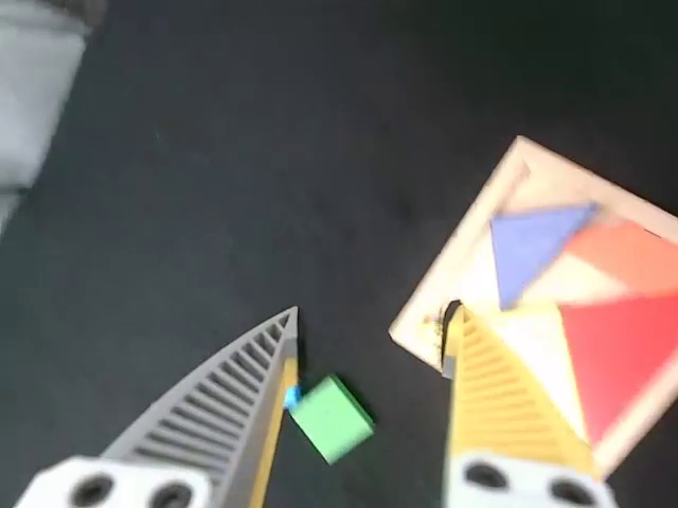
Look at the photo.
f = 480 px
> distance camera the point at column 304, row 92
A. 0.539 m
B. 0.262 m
B. 0.262 m
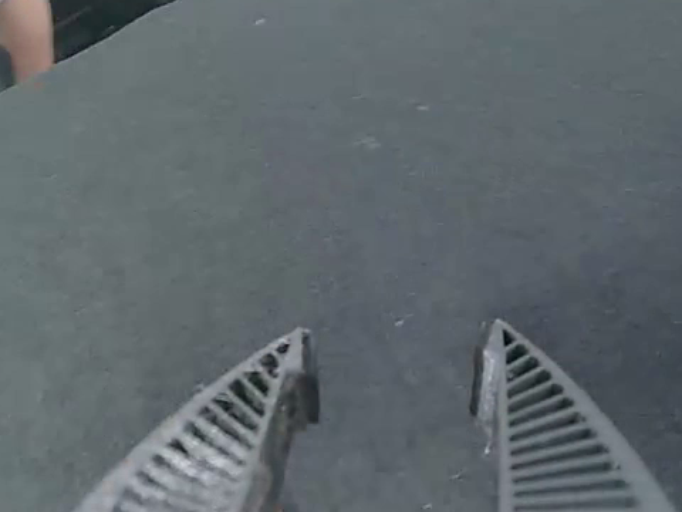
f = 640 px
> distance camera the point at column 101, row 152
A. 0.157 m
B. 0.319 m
B. 0.319 m
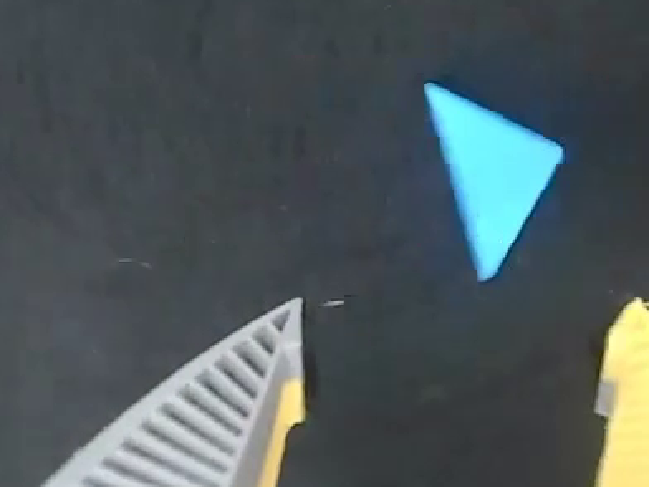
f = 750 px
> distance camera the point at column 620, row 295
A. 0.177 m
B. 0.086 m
A. 0.177 m
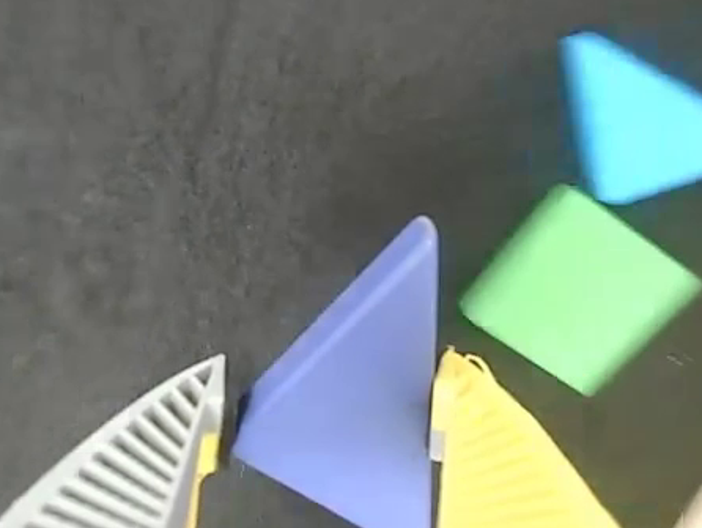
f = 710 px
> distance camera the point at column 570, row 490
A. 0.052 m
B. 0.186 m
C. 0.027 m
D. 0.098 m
D. 0.098 m
